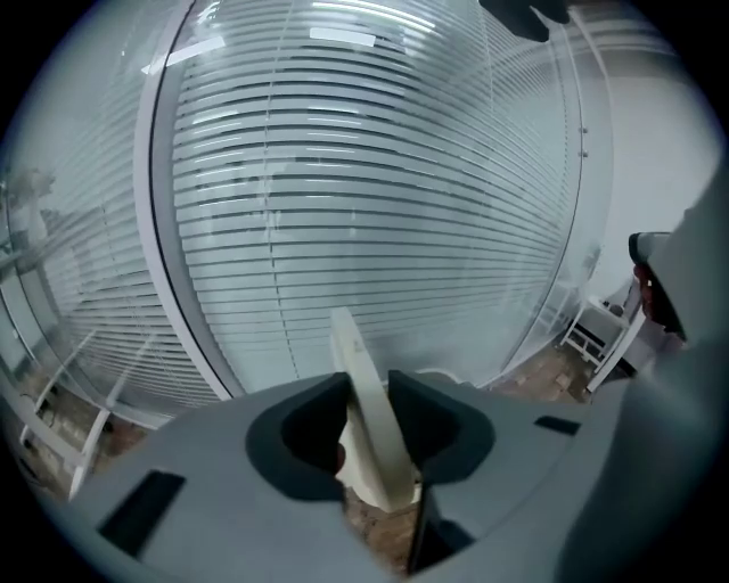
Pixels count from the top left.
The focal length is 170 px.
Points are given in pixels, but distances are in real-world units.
spatial distance point <460, 238> to point <345, 261>:
19.1cm
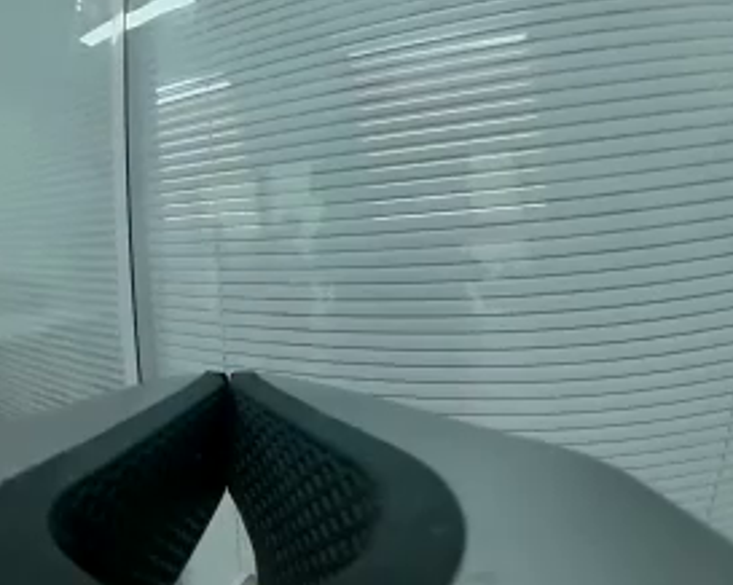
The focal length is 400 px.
spatial distance point <111, 46> to point <46, 368>:
65.4cm
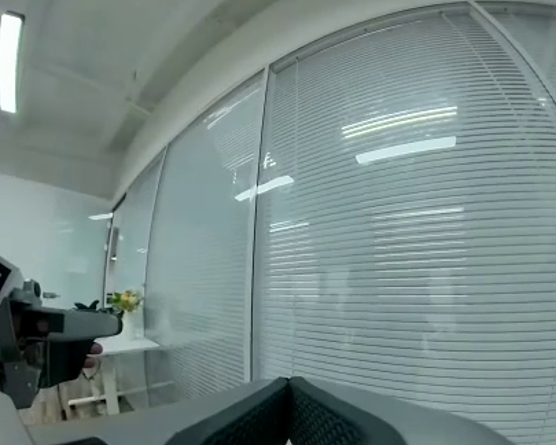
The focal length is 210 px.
spatial distance point <245, 187> to point <243, 224>:
15.3cm
